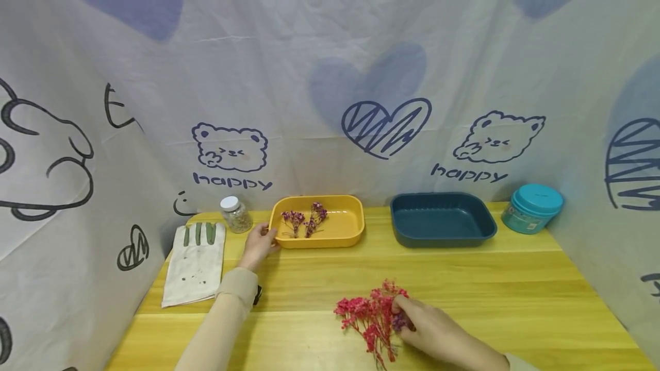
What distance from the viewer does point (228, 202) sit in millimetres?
675

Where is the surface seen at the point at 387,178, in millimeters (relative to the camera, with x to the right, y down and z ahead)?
(149, -23, 690)

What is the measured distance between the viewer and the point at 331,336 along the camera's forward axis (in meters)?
0.521

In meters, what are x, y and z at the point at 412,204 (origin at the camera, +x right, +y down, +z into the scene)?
(0.237, 0.061, 0.763)

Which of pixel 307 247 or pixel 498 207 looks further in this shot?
pixel 498 207

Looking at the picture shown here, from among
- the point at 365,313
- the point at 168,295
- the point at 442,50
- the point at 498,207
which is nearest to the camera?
the point at 442,50

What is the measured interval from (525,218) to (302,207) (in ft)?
1.958

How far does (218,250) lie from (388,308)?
1.484 feet

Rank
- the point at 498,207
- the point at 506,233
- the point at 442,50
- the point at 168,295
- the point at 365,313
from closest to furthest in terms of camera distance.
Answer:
the point at 442,50, the point at 365,313, the point at 168,295, the point at 506,233, the point at 498,207

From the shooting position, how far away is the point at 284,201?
81.0 centimetres

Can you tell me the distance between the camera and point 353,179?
2.260ft

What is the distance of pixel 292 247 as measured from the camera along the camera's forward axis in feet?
2.220

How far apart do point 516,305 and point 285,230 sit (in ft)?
1.859

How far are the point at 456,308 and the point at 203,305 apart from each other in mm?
558

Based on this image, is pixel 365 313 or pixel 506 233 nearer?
pixel 365 313

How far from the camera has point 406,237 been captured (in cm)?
65.3

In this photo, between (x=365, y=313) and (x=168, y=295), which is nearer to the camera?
(x=365, y=313)

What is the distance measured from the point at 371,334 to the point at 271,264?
286 millimetres

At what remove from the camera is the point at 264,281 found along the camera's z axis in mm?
619

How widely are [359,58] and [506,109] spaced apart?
0.338 meters

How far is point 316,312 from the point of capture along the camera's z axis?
559mm

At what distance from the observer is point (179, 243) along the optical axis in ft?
2.319

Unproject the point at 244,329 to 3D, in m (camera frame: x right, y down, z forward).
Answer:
(-0.181, 0.332, 0.539)
